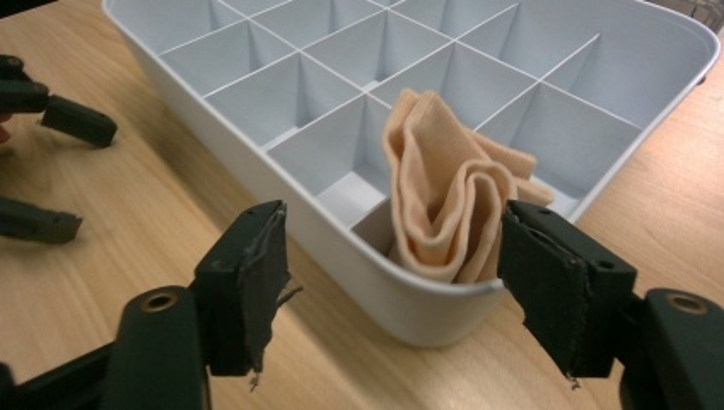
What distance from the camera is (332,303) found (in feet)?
0.63

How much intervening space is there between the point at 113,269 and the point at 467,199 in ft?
0.65

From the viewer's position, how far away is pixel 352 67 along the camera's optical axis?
27.5 cm

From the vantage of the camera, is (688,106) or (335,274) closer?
(335,274)

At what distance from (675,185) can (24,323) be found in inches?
15.04

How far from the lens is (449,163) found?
14.2cm

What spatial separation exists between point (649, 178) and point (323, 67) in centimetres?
21.9

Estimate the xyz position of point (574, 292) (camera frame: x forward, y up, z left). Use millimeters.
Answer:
(69, -17, -40)

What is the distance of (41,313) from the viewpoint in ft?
0.63

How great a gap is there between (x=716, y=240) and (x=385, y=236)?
194 mm

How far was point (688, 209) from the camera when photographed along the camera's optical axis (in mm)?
222

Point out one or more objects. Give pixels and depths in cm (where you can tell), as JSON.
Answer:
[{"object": "white tray", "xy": [197, 120]}, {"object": "desk", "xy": [103, 238], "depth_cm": 22.1}, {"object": "folded peach cloth", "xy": [448, 205]}]

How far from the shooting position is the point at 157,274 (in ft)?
0.68

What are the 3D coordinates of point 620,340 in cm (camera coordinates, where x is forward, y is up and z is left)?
(6.8, -2.5, -4.8)

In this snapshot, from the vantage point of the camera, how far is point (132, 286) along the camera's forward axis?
201 mm

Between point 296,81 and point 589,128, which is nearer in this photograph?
point 589,128

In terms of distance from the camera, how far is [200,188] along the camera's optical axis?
24.2cm

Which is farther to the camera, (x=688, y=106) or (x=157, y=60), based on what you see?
(x=688, y=106)
